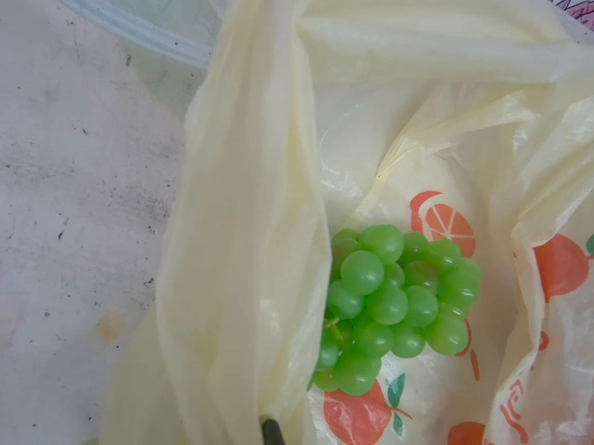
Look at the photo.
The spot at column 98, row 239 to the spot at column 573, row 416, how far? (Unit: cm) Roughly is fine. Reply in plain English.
I'd say 26 centimeters.
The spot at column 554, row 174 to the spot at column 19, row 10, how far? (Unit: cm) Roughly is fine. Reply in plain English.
I'd say 31 centimeters.
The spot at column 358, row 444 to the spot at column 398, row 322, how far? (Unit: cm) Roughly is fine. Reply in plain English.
I'd say 7 centimeters.
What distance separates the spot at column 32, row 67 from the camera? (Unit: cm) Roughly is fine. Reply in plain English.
18 centimeters or so.
